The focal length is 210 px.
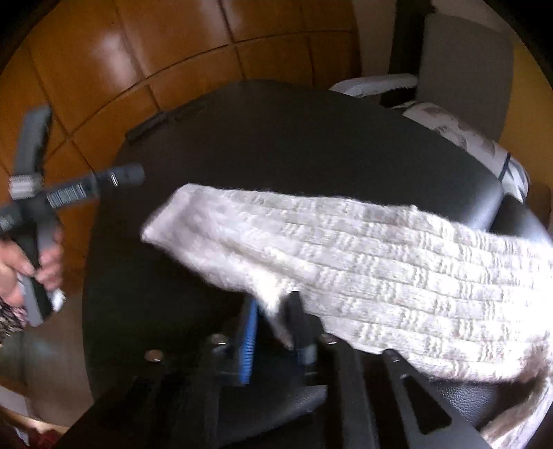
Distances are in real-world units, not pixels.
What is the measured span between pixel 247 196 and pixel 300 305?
11.2cm

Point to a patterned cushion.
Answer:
(460, 138)

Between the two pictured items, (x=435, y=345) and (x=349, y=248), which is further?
(x=349, y=248)

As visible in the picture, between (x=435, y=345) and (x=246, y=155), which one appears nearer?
(x=435, y=345)

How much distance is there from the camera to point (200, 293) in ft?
0.49

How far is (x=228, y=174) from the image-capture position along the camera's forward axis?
22.2cm

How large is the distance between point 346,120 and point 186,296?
0.941 ft

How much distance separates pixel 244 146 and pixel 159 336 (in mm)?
233

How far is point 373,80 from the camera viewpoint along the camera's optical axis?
0.43 m

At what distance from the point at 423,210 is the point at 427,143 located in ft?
0.42

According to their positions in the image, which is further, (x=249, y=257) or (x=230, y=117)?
(x=230, y=117)

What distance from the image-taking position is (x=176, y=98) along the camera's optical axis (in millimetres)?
666

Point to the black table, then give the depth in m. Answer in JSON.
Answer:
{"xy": [277, 145], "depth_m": 0.237}

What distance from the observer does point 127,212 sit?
0.24 m

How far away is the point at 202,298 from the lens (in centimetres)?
14.5

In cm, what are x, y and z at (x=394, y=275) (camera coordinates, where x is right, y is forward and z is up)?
(7.8, 11.8, -2.2)

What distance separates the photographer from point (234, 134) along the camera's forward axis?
0.28 metres

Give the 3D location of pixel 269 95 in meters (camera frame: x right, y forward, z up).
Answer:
(-0.005, 0.375, 0.310)

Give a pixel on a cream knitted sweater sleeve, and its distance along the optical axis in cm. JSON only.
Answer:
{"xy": [363, 263], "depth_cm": 12.9}

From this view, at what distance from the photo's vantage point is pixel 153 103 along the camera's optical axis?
0.63 metres
